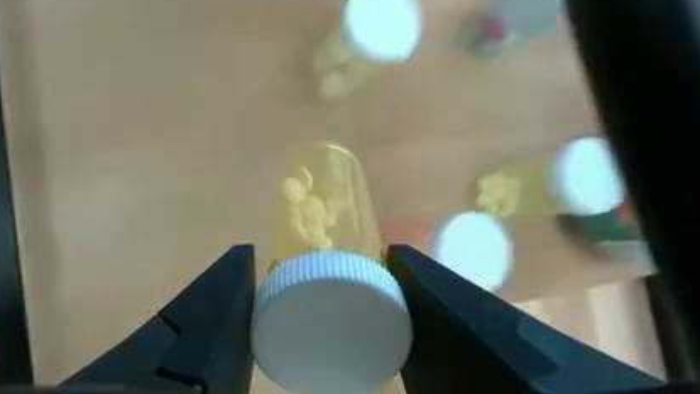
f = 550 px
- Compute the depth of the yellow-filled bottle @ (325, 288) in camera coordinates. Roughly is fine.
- 8 cm.
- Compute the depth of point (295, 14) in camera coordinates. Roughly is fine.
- 24 cm.
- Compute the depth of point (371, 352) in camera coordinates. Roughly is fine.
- 9 cm.
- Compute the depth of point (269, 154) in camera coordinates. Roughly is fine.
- 23 cm.
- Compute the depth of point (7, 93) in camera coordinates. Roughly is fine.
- 20 cm.
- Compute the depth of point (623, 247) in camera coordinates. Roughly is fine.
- 24 cm.
